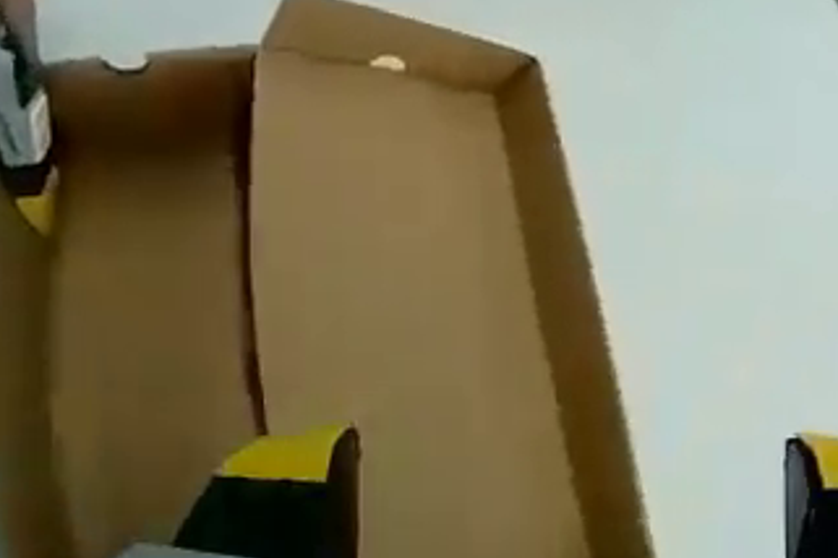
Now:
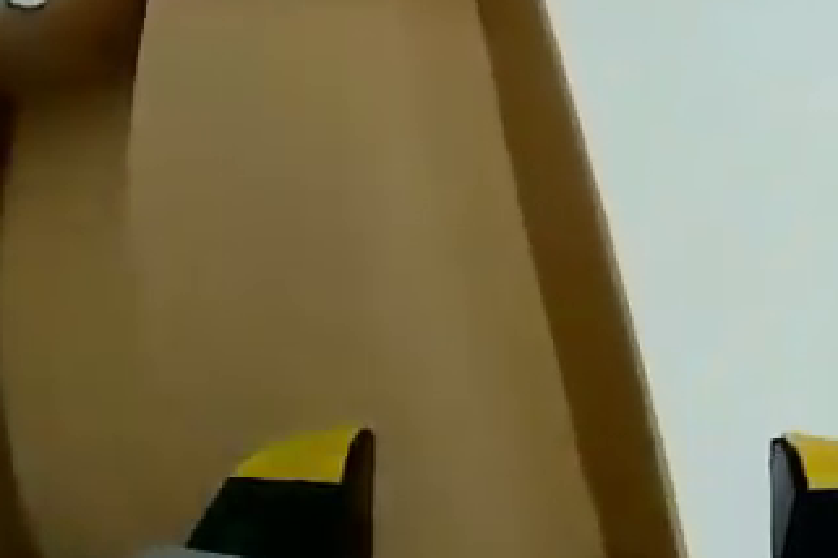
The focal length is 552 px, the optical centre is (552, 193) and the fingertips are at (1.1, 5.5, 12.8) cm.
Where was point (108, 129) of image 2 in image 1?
[182, 190]
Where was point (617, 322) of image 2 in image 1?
[603, 370]
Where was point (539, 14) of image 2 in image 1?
[553, 141]
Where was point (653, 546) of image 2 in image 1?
[625, 531]
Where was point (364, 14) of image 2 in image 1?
[417, 127]
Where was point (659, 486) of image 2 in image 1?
[631, 487]
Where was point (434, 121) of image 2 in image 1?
[470, 217]
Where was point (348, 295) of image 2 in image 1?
[412, 345]
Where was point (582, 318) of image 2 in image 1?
[577, 368]
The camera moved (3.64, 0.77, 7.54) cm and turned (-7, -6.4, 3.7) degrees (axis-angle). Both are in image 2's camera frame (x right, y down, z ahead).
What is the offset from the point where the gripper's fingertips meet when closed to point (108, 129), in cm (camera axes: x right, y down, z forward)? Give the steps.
Same point in image 1: (182, 190)
Lens distortion: too large to triangulate
Depth by eye ≈ 21.4 cm
Right of the camera ≈ -22.8 cm
Down from the camera ≈ -3.3 cm
From the fingertips = (right, down, depth) − fingertips = (-22.8, -3.3, 21.4) − (1.1, 5.5, 12.8) = (-23.9, -8.8, 8.6) cm
Would the fingertips close on that exact spot? no
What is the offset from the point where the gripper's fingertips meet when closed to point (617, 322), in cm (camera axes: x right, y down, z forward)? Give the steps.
Same point in image 1: (603, 370)
Lens distortion: small
With the camera's turn undone = (603, 370) rotated by (7, 6.4, -3.7) degrees = (673, 295)
Shift in x = 673 − 617 = 56 px
Pixels from centre = 673 − 552 = 121 px
Depth = (focal length × move right − pixels from centre × move ahead) ÷ shift = (552 × 3.64 − 121 × 7.54) ÷ 56 = (2009.28 − 912.34) ÷ 56 = 1096.94 ÷ 56 = 19.6 cm
Right of the camera ≈ 2.4 cm
Down from the camera ≈ 4.7 cm
From the fingertips = (right, down, depth) − fingertips = (2.4, 4.7, 19.6) − (1.1, 5.5, 12.8) = (1.3, -0.8, 6.8) cm
Would the fingertips close on that exact spot? no
